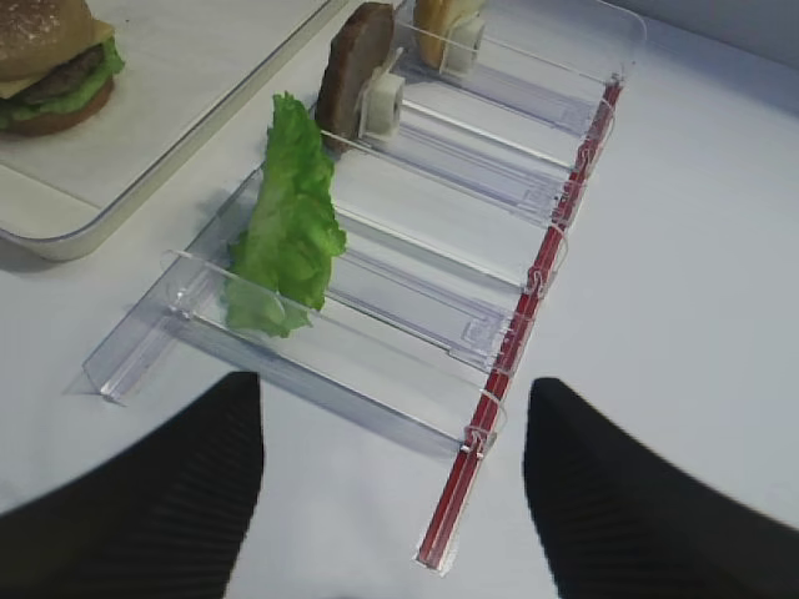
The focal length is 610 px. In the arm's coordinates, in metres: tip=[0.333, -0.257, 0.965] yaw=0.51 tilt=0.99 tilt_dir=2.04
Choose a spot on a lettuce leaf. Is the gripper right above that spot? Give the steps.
Lettuce leaf: at (290, 243)
Spot straight below the gripper: (372, 566)
Gap right in the picture: about -0.043 m
Gap up in the picture: about 0.124 m
Picture right, in the arm's axes = (cos(yaw), sin(yaw)) = (cos(0.51), sin(0.51)) = (0.873, 0.488)
Picture up, in the arm's axes = (-sin(yaw), cos(yaw)) = (-0.488, 0.873)
Move = gap right * picture right + gap up * picture up = -0.043 * (0.873, 0.488) + 0.124 * (-0.488, 0.873) = (-0.098, 0.087) m
New position = tip + move = (0.333, -0.257) + (-0.098, 0.087) = (0.235, -0.170) m
Distance to move = sqrt((-0.098)^2 + 0.087^2) = 0.131 m
Lined up (within 0.02 m)? 0.131 >= 0.02, so no
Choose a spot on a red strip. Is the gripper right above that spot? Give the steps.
Red strip: at (442, 527)
Spot straight below the gripper: (372, 566)
Gap right in the picture: about 0.031 m
Gap up in the picture: about 0.017 m
Picture right, in the arm's axes = (cos(yaw), sin(yaw)) = (cos(0.51), sin(0.51)) = (0.873, 0.488)
Picture up, in the arm's axes = (-sin(yaw), cos(yaw)) = (-0.488, 0.873)
Move = gap right * picture right + gap up * picture up = 0.031 * (0.873, 0.488) + 0.017 * (-0.488, 0.873) = (0.019, 0.030) m
New position = tip + move = (0.333, -0.257) + (0.019, 0.030) = (0.352, -0.227) m
Distance to move = sqrt(0.019^2 + 0.030^2) = 0.036 m
Lined up (within 0.02 m)? 0.036 >= 0.02, so no
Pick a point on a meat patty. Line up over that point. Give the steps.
Meat patty: at (65, 77)
Spot straight below the gripper: (372, 566)
Gap right in the picture: about -0.191 m
Gap up in the picture: about 0.256 m
Picture right, in the arm's axes = (cos(yaw), sin(yaw)) = (cos(0.51), sin(0.51)) = (0.873, 0.488)
Picture up, in the arm's axes = (-sin(yaw), cos(yaw)) = (-0.488, 0.873)
Move = gap right * picture right + gap up * picture up = -0.191 * (0.873, 0.488) + 0.256 * (-0.488, 0.873) = (-0.292, 0.130) m
New position = tip + move = (0.333, -0.257) + (-0.292, 0.130) = (0.041, -0.127) m
Distance to move = sqrt((-0.292)^2 + 0.130^2) = 0.320 m
Lined up already (within 0.02 m)? 0.320 >= 0.02, so no
